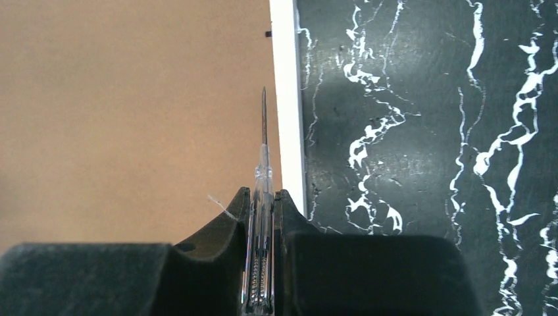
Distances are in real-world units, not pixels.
Operator: Pixel x=266, y=126 and pixel x=545, y=277: distance?
Robot: 29.4 centimeters.
Operator: Can you tell me whether pixel x=81, y=176 or pixel x=429, y=188 is closer to the camera?
Robot: Pixel x=429, y=188.
Operator: Quick one: depth of pixel x=545, y=277?
Robot: 26.3 centimeters.
Operator: i need the depth for pixel x=183, y=63
Robot: 25.5 centimeters.
Operator: Let me check the distance from pixel x=81, y=176 to pixel x=199, y=137.
Robot: 15.2 centimeters.
Operator: At what distance from the camera does pixel x=266, y=126 appear?
Robot: 25.6 centimeters.
